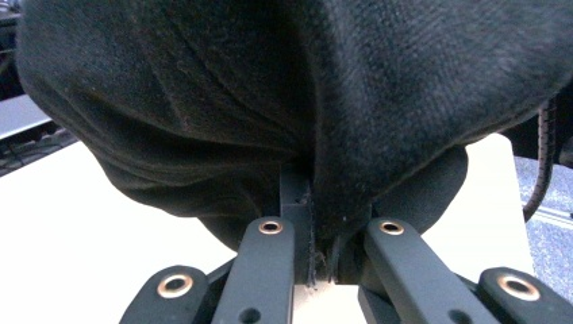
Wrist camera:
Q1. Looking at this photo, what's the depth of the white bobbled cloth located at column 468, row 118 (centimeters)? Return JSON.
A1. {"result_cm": null}

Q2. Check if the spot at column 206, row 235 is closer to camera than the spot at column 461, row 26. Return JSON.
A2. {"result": false}

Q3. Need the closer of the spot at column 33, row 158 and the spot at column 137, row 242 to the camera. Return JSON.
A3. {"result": "spot at column 137, row 242"}

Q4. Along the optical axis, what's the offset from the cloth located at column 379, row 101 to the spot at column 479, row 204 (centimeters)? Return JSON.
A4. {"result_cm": 27.1}

